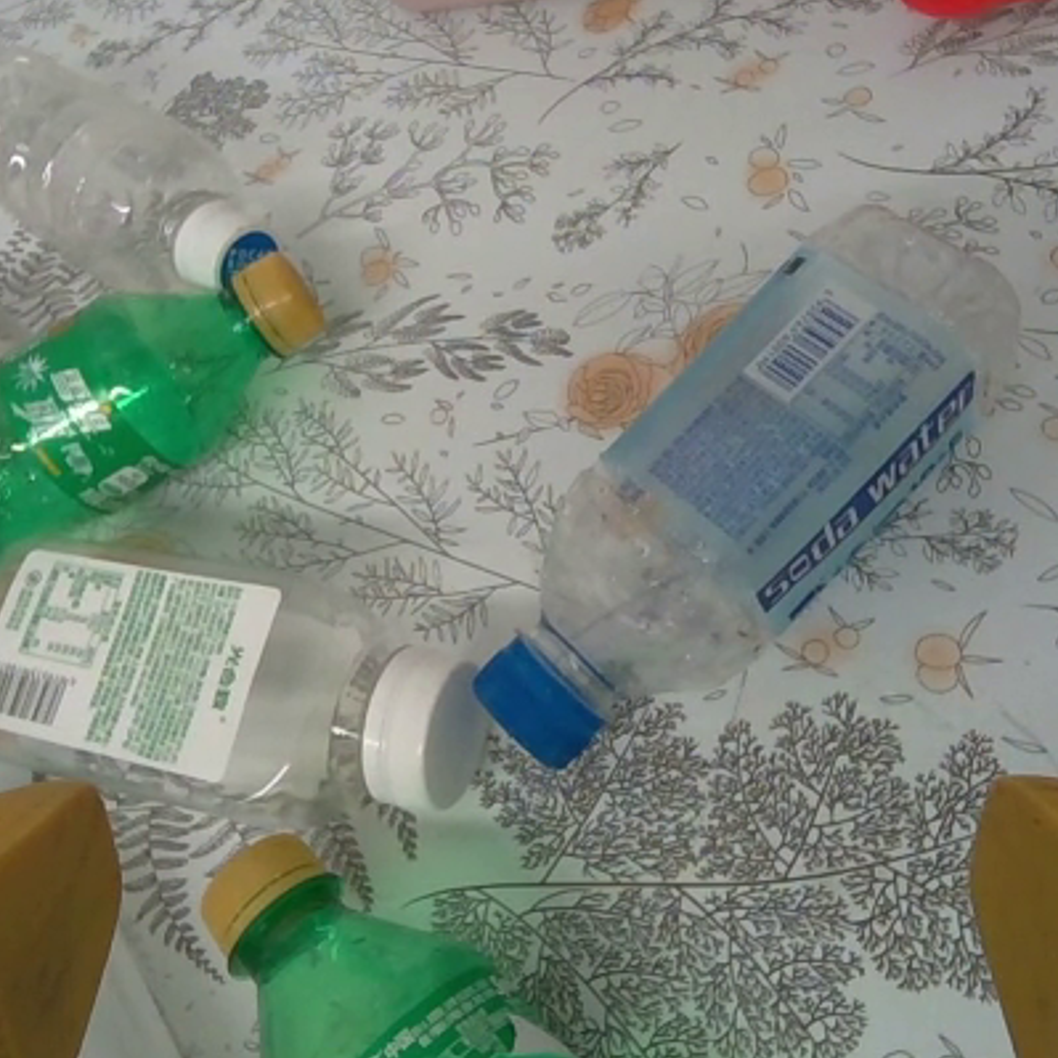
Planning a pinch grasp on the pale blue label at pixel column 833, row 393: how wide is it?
A gripper closing on the pale blue label at pixel column 833, row 393 needs an opening of about 0.077m.

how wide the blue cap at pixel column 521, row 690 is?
Side to side, the width of the blue cap at pixel column 521, row 690 is about 0.019m.

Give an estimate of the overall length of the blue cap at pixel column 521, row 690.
The maximum extent of the blue cap at pixel column 521, row 690 is roughly 0.031m.

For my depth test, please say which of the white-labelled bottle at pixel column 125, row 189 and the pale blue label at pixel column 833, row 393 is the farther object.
Seen from the camera, of the white-labelled bottle at pixel column 125, row 189 and the pale blue label at pixel column 833, row 393 the further one is the white-labelled bottle.

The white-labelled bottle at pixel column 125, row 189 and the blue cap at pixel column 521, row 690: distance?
Between the white-labelled bottle at pixel column 125, row 189 and the blue cap at pixel column 521, row 690, the distance is 0.224m.

